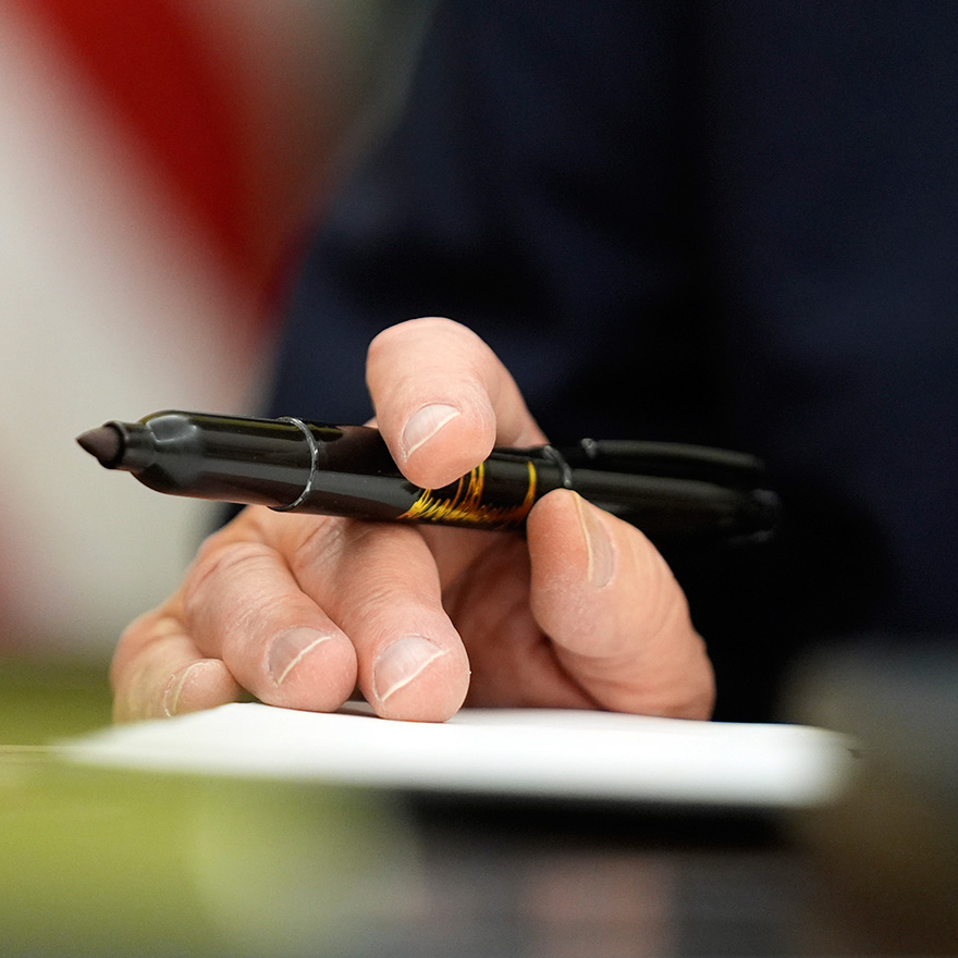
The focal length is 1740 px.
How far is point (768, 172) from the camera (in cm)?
41.5
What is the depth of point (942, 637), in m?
0.374
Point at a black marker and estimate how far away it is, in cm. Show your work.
Pixel: (470, 500)
Edges: (78, 442), (773, 500)
Size in pixels = sqrt((773 - 78)^2 + (500 - 442)^2) = 697 px
Actual size ≈ 13.0 cm
Distance = focal length * actual size / size in pixels = 1740 * 13.0 / 697 = 32.5 cm
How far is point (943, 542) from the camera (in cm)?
37.3
